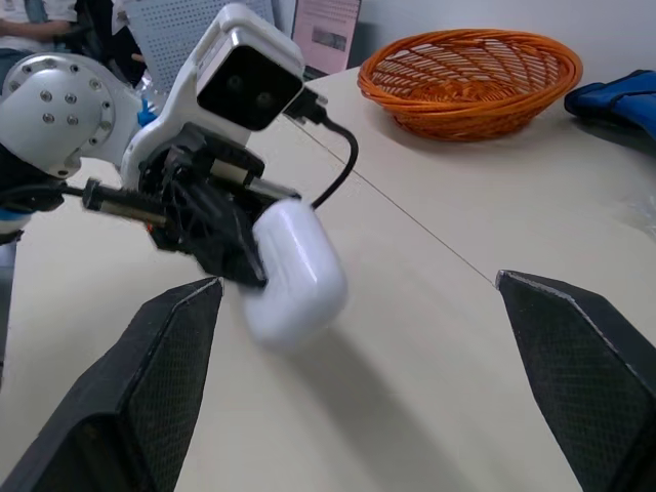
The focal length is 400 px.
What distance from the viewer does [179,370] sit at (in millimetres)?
73

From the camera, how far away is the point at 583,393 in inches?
2.74

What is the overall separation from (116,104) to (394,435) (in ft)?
0.850

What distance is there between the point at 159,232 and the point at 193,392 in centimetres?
13.3

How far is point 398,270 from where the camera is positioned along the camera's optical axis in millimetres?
361

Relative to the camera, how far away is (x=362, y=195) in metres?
0.457

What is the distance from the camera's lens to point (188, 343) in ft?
0.256

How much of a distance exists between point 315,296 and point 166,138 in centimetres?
12.5

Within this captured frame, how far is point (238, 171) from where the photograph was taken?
19.9 centimetres

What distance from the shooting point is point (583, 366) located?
0.069m

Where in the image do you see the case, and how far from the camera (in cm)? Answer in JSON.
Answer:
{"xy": [295, 271], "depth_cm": 13.4}

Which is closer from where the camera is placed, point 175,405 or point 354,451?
point 175,405

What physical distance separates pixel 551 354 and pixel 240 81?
17.2 cm

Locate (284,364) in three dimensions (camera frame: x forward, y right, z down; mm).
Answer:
(287, -32, 85)

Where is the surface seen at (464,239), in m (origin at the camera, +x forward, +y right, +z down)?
(0.389, 0.133, -0.007)

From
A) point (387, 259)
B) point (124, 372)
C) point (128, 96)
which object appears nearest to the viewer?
point (124, 372)

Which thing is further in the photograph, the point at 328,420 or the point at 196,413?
the point at 328,420

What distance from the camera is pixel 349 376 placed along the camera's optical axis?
0.276 metres
